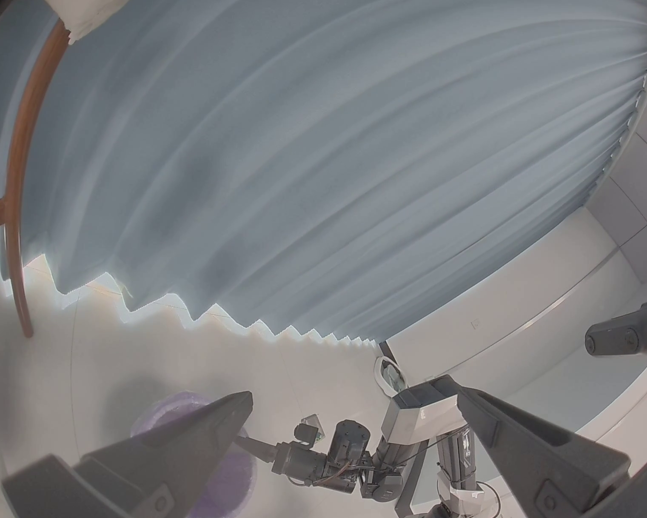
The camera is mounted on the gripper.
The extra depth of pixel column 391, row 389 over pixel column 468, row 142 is 1.024 m.
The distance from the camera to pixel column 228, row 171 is 0.376 m.
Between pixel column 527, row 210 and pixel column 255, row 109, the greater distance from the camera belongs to pixel column 527, row 210.
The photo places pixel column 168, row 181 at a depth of 0.409 m.
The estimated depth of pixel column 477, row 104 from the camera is 0.401 m.
